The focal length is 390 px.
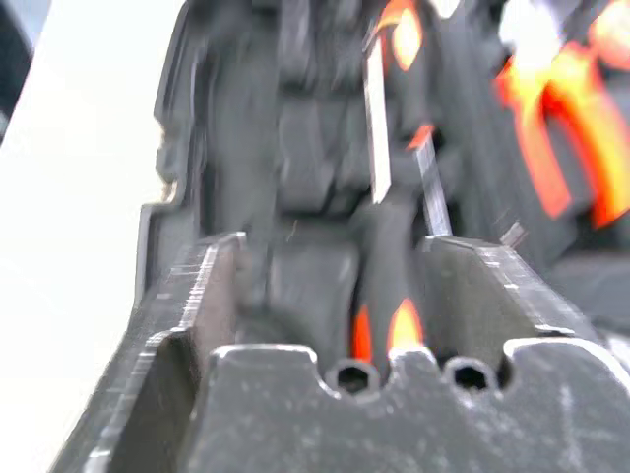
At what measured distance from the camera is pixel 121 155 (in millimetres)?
200

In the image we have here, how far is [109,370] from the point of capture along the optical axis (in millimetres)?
62

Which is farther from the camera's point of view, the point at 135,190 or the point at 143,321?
the point at 135,190

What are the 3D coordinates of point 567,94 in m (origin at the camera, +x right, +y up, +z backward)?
(0.123, 0.066, -0.186)

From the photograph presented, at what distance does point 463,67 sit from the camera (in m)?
0.197

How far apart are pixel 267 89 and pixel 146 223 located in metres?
0.096

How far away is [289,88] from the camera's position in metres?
0.198

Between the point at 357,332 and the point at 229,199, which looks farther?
the point at 229,199

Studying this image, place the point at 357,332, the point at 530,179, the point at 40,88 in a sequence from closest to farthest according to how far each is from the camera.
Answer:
1. the point at 357,332
2. the point at 530,179
3. the point at 40,88

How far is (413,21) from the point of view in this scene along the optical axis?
199mm

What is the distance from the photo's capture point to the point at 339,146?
180 mm

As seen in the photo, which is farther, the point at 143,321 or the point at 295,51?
the point at 295,51

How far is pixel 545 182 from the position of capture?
17.0cm

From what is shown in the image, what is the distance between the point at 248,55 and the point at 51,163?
0.115 metres

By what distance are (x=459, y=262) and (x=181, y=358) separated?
0.057 m

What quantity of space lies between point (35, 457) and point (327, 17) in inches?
9.50

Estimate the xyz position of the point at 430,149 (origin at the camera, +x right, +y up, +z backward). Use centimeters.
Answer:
(5.4, 3.8, -17.7)

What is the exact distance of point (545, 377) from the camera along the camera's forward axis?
0.055 m

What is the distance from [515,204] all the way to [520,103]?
0.057m

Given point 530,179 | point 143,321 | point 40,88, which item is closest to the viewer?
point 143,321

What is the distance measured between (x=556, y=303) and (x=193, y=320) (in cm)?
5.9

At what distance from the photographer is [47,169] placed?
0.194m

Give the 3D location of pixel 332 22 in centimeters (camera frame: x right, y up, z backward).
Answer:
(1.1, 11.6, -21.4)
